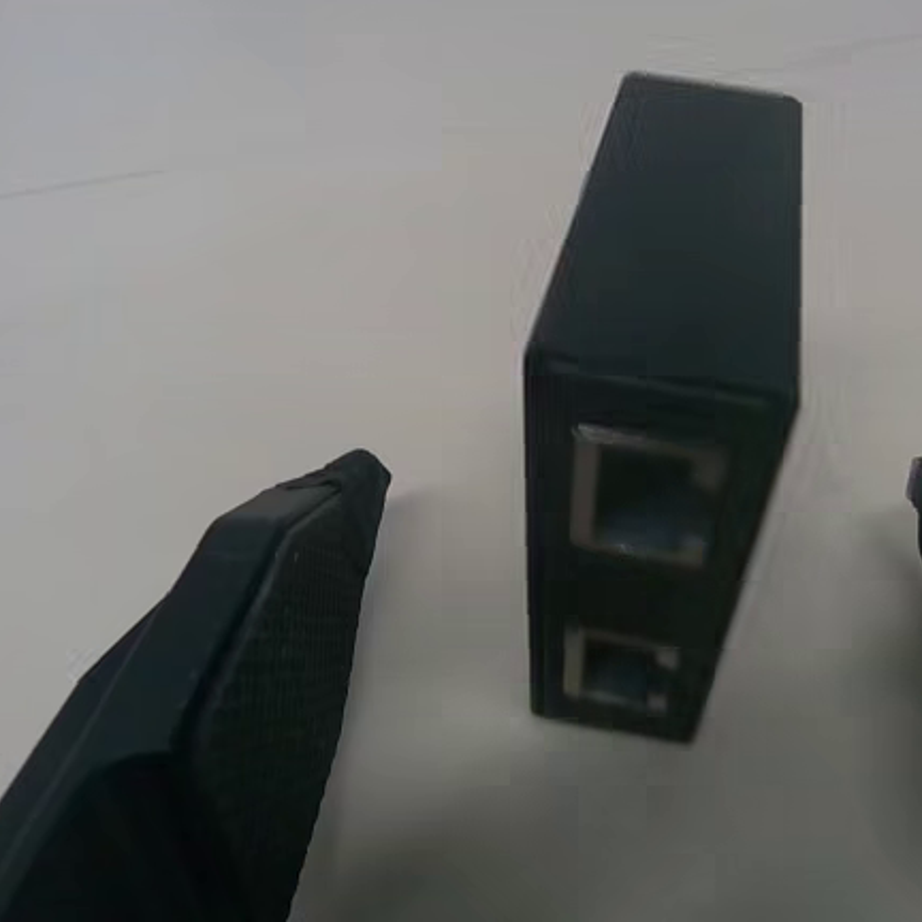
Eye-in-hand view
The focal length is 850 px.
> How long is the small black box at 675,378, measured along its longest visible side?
The physical length of the small black box at 675,378 comes to roughly 7.4 cm.
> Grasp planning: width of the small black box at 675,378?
The width across the small black box at 675,378 works out to 2.0 cm.
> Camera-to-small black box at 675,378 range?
Along the camera's viewing axis, the small black box at 675,378 is 6.2 cm out.
